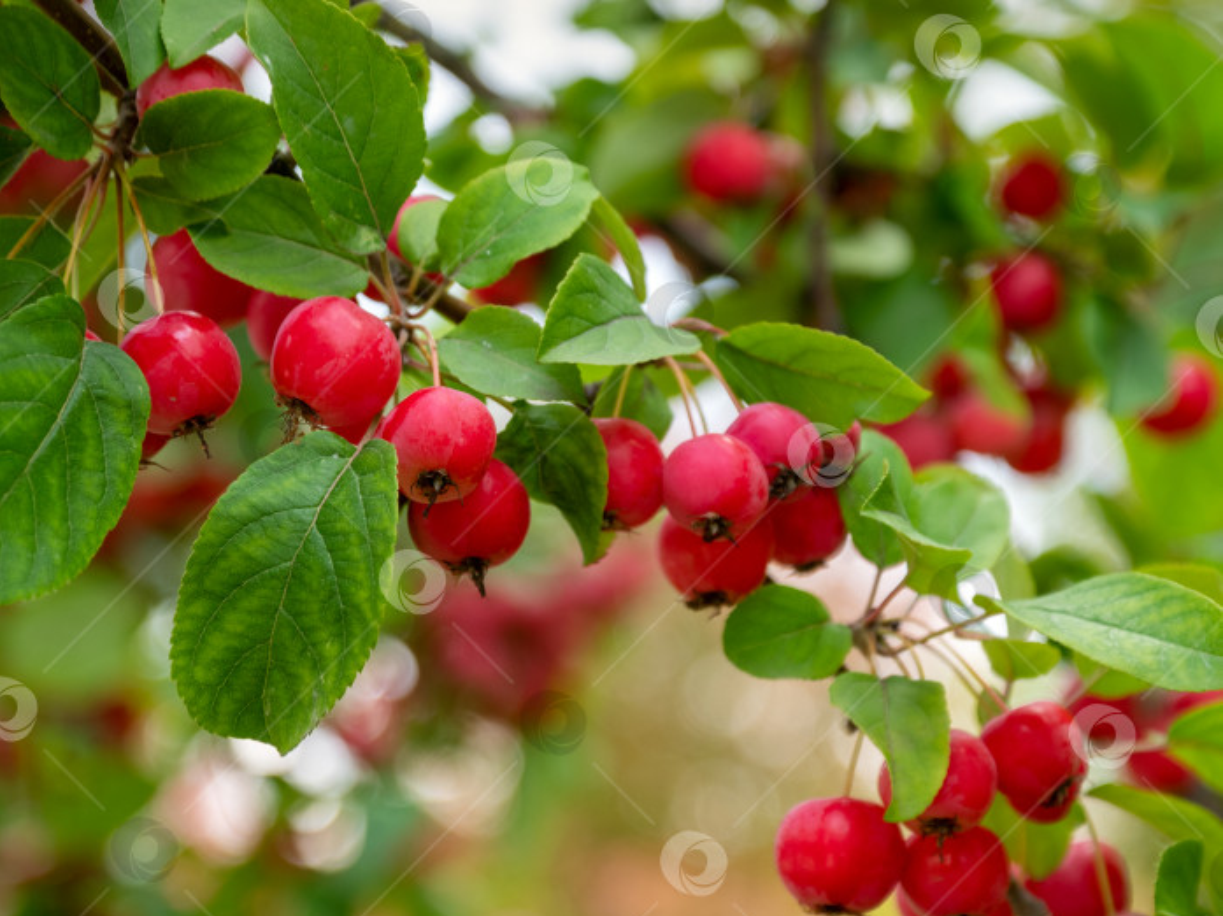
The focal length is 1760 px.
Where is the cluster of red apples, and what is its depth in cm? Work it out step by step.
Location: (964, 850)
Edges: (774, 853), (1115, 850)
Span in pixels = √((1115 - 774)² + (853 - 850)²) = 341 px
Physical span ≈ 6.8 cm
Distance from the camera = focal length · physical span / span in pixels = 1760 · 6.8 / 341 = 35.1 cm
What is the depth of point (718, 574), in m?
0.36
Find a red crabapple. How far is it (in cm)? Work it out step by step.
Location: (334, 362)
Edges: (286, 316), (381, 407)
Span in pixels = √((381 - 286)² + (407 - 316)²) = 132 px
Physical span ≈ 2.3 cm
Distance from the camera = focal length · physical span / span in pixels = 1760 · 2.3 / 132 = 30.7 cm
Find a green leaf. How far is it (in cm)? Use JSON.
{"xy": [30, 462], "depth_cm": 29.5}
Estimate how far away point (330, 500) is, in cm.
30.2
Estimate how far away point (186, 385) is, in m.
0.31
